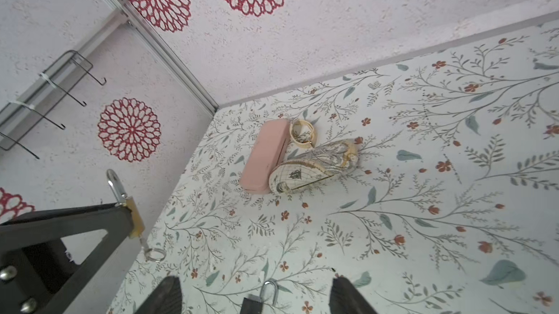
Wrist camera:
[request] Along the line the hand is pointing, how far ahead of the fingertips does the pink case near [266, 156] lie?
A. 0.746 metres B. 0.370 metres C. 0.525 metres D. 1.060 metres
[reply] B. 0.370 metres
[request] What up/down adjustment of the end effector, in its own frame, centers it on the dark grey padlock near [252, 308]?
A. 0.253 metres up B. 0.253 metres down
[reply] B. 0.253 metres down
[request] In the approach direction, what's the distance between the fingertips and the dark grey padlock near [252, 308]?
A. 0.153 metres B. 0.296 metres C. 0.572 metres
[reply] A. 0.153 metres
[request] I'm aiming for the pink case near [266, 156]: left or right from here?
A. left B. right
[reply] B. right
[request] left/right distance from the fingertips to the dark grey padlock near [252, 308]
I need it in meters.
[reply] 0.003 metres to the left
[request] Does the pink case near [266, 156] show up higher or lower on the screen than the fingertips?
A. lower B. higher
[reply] B. higher
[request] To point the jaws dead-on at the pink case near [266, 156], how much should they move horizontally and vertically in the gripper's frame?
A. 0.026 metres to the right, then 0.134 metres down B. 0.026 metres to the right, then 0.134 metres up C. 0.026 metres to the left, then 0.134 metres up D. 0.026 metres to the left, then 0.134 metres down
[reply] A. 0.026 metres to the right, then 0.134 metres down
